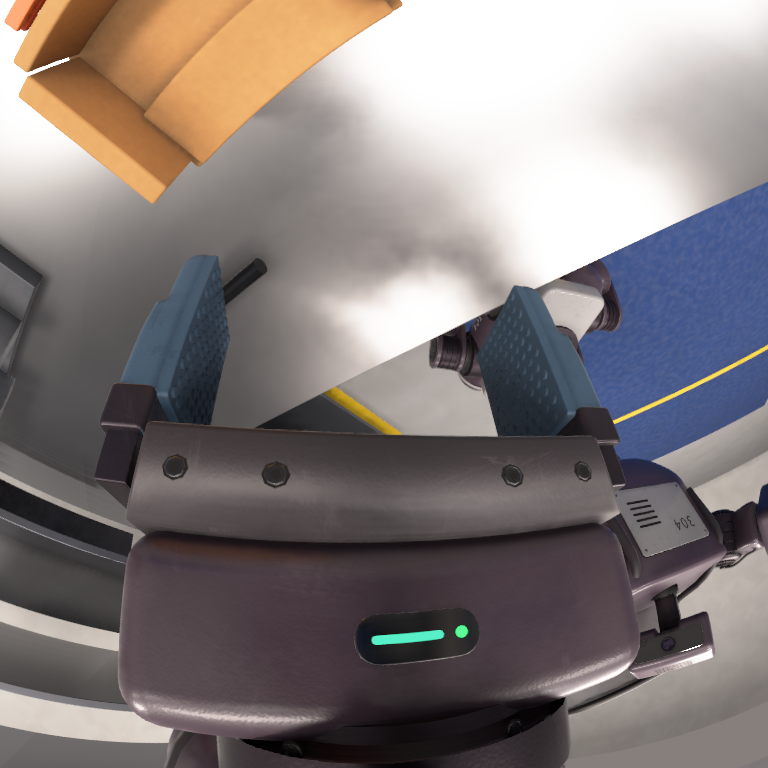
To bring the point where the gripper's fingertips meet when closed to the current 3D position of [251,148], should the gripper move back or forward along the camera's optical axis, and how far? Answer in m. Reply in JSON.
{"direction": "forward", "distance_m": 0.165}

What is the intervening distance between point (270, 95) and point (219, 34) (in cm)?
4.6

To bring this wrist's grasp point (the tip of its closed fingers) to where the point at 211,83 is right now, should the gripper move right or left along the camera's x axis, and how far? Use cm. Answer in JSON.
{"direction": "left", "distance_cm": 8.3}

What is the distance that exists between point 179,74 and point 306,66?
68 mm

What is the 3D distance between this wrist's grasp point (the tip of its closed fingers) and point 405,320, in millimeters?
366

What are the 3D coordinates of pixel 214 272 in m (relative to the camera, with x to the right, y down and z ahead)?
(-0.049, -0.032, 0.102)

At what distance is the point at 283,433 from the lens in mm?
67

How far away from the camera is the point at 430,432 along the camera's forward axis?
2468mm

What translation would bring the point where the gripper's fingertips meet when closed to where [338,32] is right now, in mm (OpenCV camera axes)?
(-16, -146, 5)

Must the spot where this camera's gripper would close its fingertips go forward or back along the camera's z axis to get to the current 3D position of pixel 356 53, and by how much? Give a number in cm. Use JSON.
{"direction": "forward", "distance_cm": 10.5}

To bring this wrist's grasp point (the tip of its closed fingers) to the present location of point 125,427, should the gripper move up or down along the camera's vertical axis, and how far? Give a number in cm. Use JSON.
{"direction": "down", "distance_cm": 3.4}

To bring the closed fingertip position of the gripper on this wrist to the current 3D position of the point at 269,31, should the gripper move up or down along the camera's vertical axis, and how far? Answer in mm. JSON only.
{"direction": "up", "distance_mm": 146}

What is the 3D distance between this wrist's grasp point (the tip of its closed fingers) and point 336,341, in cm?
38.8

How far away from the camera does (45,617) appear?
6.344 ft

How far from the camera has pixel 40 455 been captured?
2.462 feet

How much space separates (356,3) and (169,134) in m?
0.122

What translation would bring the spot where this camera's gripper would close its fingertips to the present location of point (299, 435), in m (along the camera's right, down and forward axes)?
(-0.008, 0.034, -0.062)

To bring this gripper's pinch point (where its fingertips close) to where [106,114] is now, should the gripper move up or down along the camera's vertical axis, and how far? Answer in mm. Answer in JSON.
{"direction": "up", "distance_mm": 111}

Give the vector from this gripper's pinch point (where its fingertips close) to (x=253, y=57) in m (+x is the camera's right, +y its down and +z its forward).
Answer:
(-0.059, -0.138, 0.009)

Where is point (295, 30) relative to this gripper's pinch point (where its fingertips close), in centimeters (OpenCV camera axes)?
(-3.7, -14.7, 0.1)
